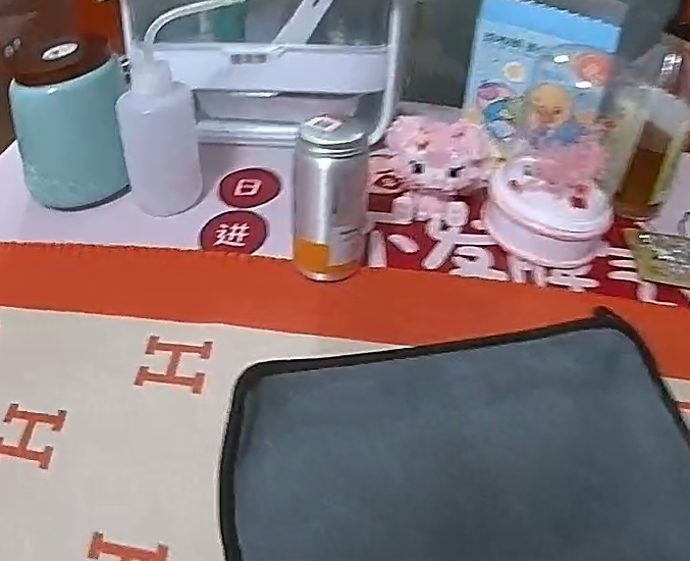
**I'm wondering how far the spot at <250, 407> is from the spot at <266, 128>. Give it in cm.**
approx. 33.8 cm

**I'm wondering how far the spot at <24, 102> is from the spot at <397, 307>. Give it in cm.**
approx. 35.3 cm

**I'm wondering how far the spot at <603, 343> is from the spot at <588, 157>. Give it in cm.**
approx. 16.2 cm

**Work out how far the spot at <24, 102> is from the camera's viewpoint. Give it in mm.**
approx. 469 mm

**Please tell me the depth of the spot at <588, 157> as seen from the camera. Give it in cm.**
approx. 47.7 cm

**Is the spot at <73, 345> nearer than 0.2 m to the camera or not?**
nope

